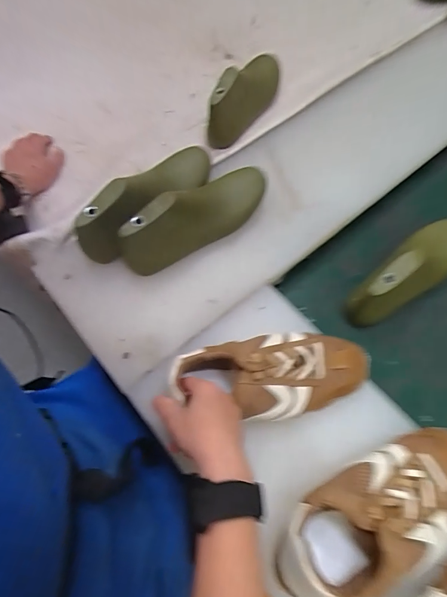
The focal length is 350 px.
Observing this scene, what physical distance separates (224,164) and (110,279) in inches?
11.13

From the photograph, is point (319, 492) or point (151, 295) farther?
point (151, 295)

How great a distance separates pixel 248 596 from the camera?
22.0 centimetres

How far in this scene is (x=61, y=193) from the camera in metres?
0.573

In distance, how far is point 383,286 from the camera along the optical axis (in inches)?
18.42

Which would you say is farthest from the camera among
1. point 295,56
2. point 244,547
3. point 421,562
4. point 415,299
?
point 295,56

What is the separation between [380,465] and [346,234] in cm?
36.3

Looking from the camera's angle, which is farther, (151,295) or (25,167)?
(25,167)

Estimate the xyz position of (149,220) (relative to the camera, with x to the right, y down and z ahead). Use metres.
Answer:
(-0.096, -0.101, 0.452)

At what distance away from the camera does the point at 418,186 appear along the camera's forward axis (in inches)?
25.05

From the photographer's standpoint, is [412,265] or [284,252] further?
[284,252]

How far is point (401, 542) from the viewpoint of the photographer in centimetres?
31.3

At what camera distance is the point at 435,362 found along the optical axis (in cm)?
50.2

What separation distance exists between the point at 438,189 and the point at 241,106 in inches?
16.18

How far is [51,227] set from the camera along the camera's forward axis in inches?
20.66

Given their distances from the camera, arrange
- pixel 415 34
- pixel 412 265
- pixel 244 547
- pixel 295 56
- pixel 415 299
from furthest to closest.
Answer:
pixel 415 34
pixel 295 56
pixel 415 299
pixel 412 265
pixel 244 547

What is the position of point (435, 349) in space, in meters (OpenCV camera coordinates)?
(0.311, 0.075, 0.510)

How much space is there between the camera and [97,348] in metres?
0.464

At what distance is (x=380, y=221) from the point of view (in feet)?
1.996

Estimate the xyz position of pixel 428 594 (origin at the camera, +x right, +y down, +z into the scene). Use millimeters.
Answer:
(191, 276, 324)

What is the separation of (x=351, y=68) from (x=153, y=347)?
0.729m

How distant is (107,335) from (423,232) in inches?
19.98

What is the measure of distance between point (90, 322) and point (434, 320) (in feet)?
1.648
